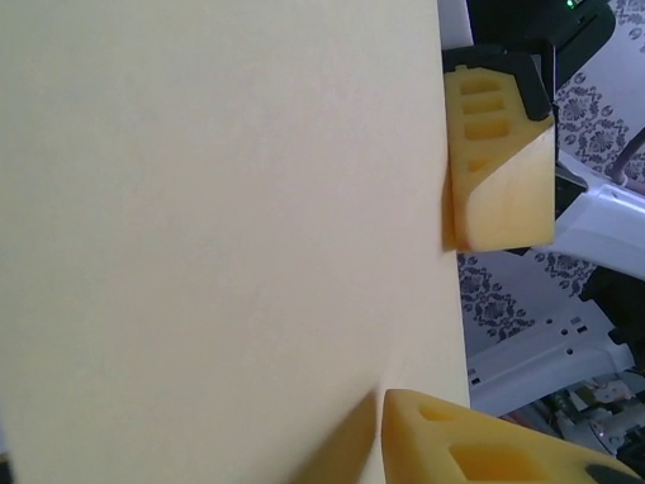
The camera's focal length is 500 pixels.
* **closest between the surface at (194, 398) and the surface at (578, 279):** surface at (194, 398)
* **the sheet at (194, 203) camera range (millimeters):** 56
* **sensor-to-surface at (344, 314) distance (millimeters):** 87
